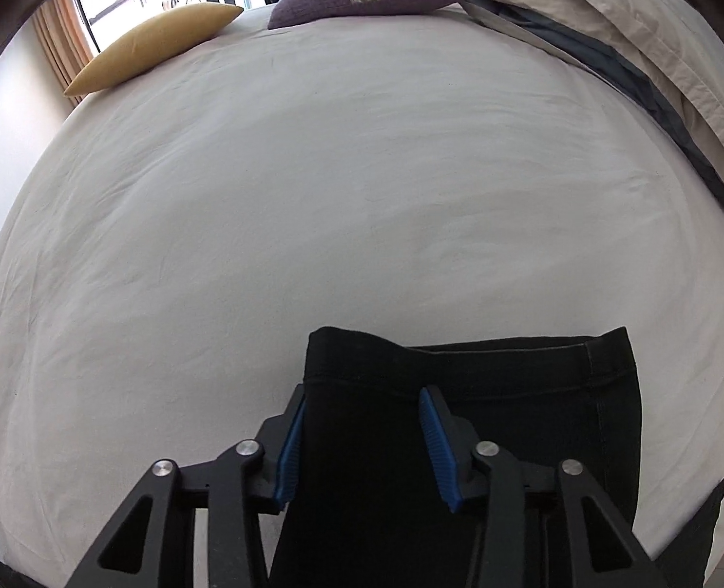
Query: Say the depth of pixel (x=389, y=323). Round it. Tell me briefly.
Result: 14 centimetres from the camera.
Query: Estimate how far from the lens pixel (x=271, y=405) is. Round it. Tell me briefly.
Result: 12 centimetres, roughly.
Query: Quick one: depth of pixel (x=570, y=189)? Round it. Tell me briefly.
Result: About 18 centimetres.
